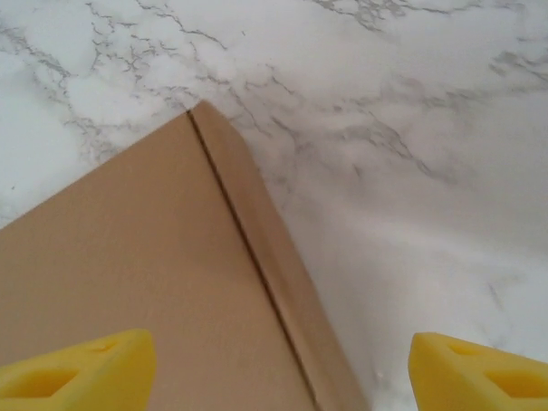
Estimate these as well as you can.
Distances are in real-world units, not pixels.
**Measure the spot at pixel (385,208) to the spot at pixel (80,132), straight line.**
20.6 centimeters

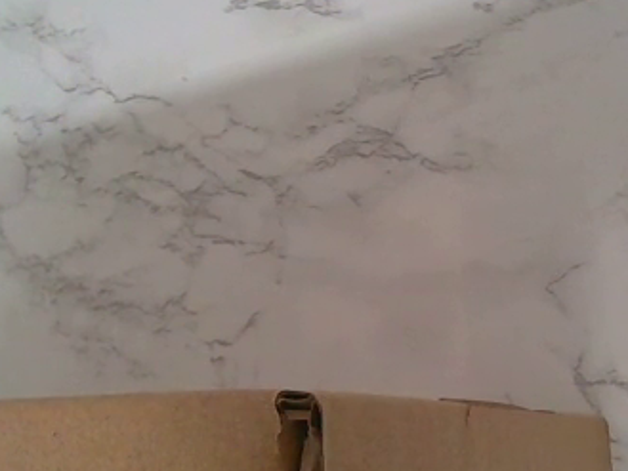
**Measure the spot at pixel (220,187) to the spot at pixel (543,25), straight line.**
14.3 centimeters

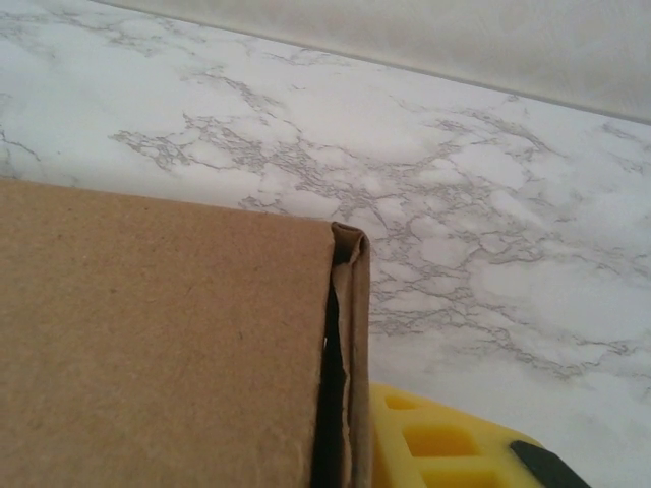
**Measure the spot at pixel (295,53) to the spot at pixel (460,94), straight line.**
15.8 centimeters

